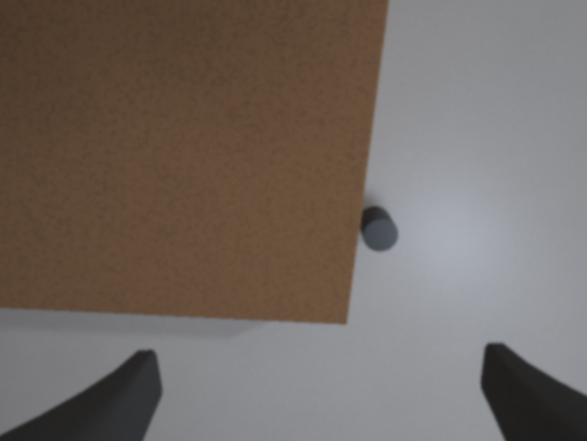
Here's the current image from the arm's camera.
Q1. What depth does the camera see pixel (351, 66) at? Roughly is fine.
A1. about 154 mm

Q2. the depth at pixel (374, 177)? Roughly is fine.
A2. about 201 mm

Q3. In this image, which is closer: the cap at (378, 229) or the box at (161, 117)?
A3. the box

Q4. Which one is closer to the lens, pixel (516, 174) or pixel (98, 85), in this image?
A4. pixel (98, 85)

